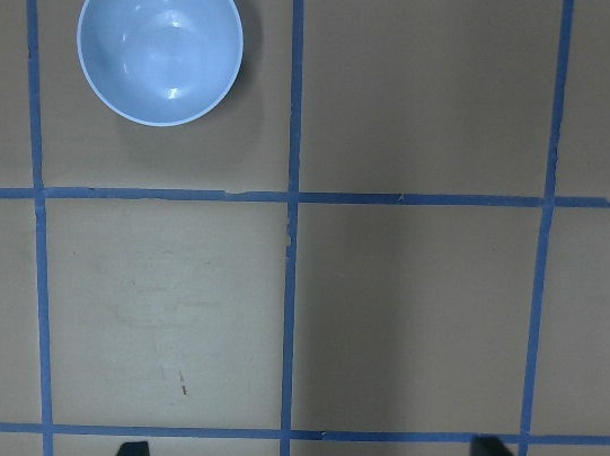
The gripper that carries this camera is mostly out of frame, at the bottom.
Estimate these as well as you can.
- left or right from the fingertips to the blue bowl at 159,53: Left.
- the blue bowl at 159,53 approach depth from the fingertips: 33.6cm.
- required vertical gripper shift to the blue bowl at 159,53, wrist frame: Up 21.0cm.
